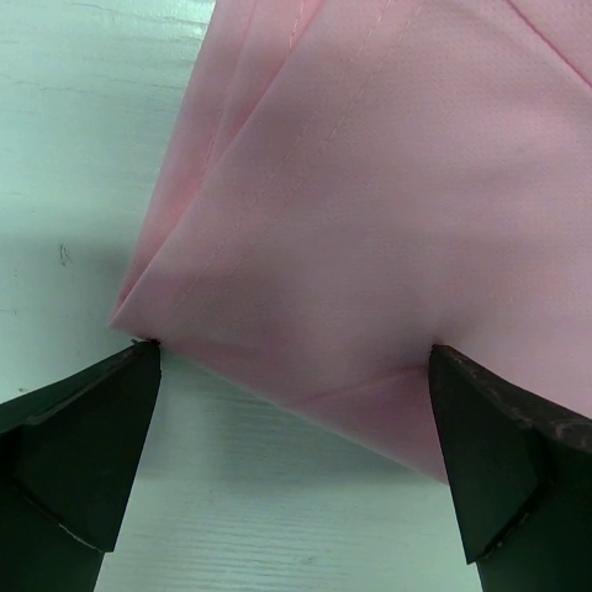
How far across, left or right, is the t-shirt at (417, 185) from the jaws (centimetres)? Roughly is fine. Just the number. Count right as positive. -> 3
